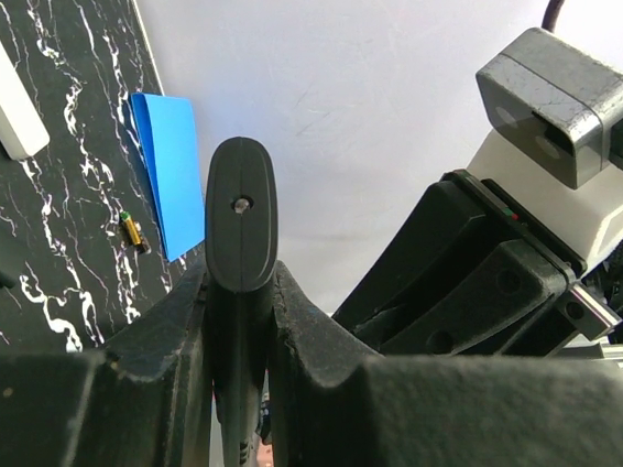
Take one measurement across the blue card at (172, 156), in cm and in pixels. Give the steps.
True size ≈ 22.9 cm
Edges: (158, 95), (193, 247)
Apparent size = √((193 - 158)² + (247 - 95)²) = 156 px
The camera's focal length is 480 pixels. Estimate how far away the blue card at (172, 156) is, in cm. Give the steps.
Distance from the camera = focal length · true size / apparent size = 480 · 22.9 / 156 = 70.5 cm
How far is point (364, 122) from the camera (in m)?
0.737
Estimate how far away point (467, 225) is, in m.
0.174
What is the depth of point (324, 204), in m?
0.810
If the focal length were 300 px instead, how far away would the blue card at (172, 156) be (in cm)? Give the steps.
Distance from the camera = focal length · true size / apparent size = 300 · 22.9 / 156 = 44.0 cm
